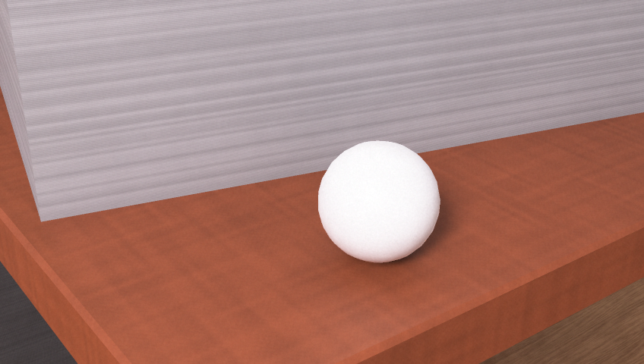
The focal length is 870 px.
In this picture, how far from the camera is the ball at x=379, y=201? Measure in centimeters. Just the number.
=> 28.5
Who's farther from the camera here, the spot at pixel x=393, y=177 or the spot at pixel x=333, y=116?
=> spot at pixel x=333, y=116
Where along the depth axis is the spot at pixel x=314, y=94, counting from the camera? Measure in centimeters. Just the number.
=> 35.8
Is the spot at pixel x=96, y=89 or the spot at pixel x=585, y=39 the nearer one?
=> spot at pixel x=96, y=89
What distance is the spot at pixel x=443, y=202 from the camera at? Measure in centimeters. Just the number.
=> 35.1
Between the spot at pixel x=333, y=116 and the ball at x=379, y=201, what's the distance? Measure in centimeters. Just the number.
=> 9.0
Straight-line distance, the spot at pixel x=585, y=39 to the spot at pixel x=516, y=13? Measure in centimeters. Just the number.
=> 4.5
